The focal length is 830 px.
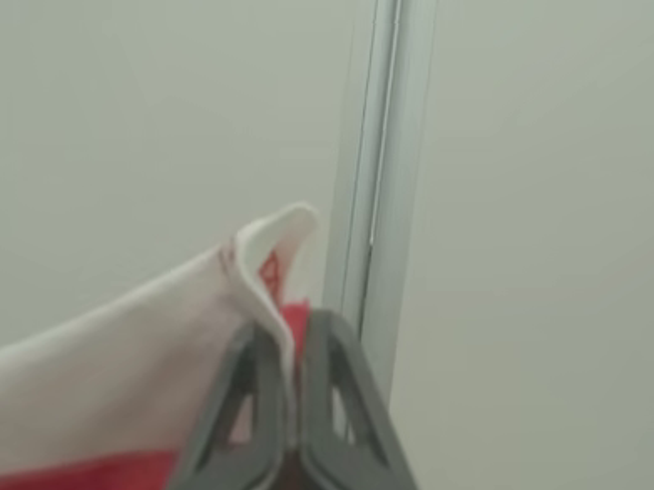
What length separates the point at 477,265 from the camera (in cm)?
70.3

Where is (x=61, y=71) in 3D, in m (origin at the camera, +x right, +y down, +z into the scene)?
(-0.272, -0.177, 0.819)

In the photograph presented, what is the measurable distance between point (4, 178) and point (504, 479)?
562 millimetres

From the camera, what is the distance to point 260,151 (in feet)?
2.503

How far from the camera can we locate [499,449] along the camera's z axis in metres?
0.692

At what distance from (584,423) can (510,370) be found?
0.071 metres

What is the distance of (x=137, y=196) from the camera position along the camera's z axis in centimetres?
78.9

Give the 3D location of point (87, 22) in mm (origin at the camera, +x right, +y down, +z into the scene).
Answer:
(-244, -225, 817)

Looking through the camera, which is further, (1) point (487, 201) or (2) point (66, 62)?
(2) point (66, 62)

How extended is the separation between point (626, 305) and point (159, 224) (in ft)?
1.377

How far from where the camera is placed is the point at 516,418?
0.691 meters

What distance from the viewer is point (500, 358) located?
2.281 ft

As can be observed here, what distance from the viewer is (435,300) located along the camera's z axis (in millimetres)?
710

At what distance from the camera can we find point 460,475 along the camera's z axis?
2.286 feet

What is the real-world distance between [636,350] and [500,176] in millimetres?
177

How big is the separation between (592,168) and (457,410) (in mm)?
229

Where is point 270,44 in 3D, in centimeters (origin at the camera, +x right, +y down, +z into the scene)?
(-5.7, -18.8, 76.8)

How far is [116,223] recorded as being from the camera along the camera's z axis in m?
0.792

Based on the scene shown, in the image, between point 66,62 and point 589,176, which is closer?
point 589,176

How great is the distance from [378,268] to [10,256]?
14.82 inches
